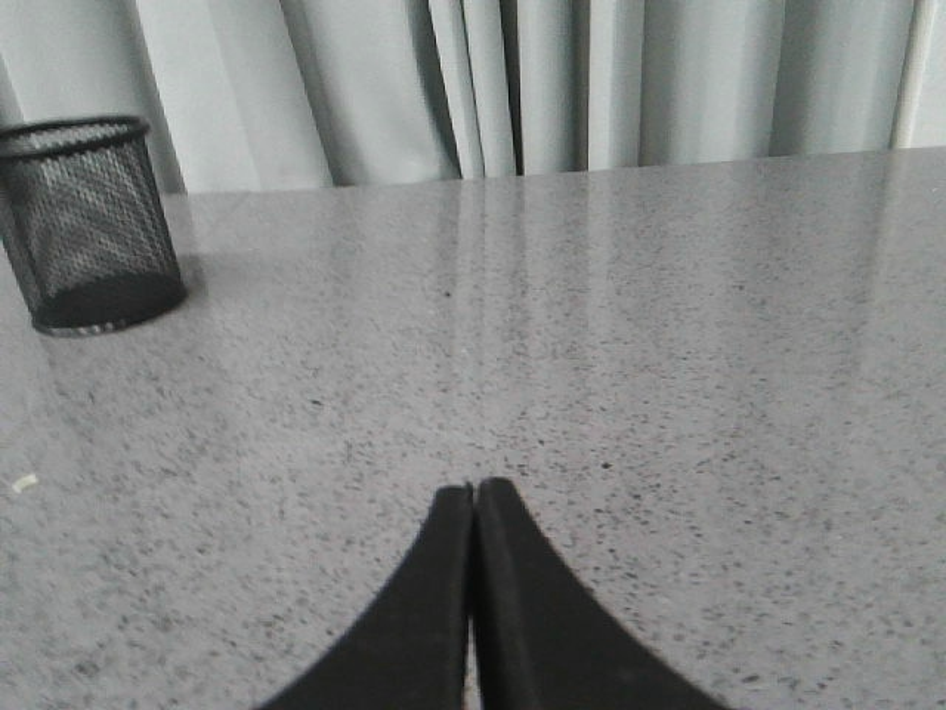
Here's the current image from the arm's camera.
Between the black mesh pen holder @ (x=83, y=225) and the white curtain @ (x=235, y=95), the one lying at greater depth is the white curtain.
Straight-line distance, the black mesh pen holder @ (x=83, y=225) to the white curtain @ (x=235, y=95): 285 mm.
